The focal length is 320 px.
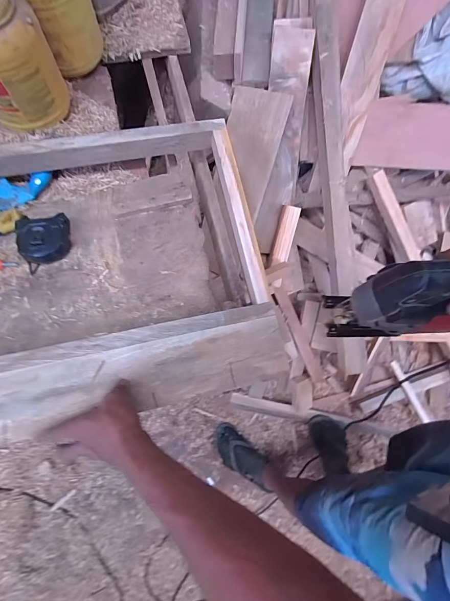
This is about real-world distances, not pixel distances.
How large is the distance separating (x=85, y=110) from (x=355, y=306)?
696 mm

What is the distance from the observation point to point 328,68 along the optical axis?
2.882 ft

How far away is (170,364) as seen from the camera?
1.647 feet

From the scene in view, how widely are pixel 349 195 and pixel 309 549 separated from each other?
1.22m

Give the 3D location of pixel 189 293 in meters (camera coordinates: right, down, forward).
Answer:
(-0.064, -0.013, 0.579)

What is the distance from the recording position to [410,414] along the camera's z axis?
1.14 metres

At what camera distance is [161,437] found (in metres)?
1.15

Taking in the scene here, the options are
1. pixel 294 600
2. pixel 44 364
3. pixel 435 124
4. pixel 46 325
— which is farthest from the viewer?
pixel 435 124

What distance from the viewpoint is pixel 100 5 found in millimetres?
708

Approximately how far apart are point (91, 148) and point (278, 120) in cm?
52.0

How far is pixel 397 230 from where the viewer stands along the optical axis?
1040mm

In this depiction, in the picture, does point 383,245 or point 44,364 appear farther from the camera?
point 383,245

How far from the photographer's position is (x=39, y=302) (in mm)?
553

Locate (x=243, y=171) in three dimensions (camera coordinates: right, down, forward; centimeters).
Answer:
(5.3, -36.5, 90.1)

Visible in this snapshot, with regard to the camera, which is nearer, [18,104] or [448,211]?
[18,104]

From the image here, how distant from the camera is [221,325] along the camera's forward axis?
0.52m

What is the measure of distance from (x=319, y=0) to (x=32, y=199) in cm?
90.7

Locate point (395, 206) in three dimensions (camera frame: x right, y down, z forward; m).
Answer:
(0.546, -0.302, 1.016)

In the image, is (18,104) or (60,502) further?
(60,502)

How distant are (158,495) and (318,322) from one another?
0.89m

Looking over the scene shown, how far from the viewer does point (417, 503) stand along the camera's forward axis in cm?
51.1

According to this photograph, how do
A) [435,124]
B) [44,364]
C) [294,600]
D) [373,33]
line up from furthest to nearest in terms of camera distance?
[435,124] → [373,33] → [44,364] → [294,600]

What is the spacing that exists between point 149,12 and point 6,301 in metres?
0.76
